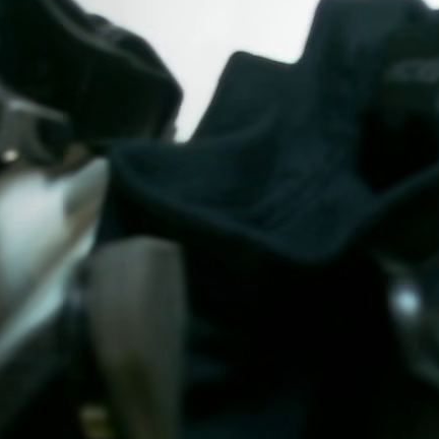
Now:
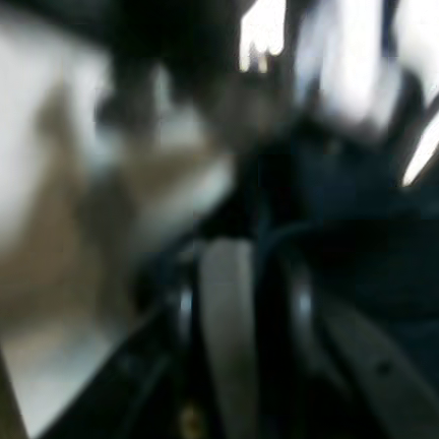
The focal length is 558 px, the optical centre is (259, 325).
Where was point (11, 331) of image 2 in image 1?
out of view
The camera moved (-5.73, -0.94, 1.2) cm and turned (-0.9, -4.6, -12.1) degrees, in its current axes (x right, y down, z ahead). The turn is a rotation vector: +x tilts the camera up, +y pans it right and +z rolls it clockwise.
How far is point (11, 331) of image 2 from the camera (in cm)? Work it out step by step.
Same point in image 1: out of view, so can't triangulate
Estimated depth ~ 20.4 cm
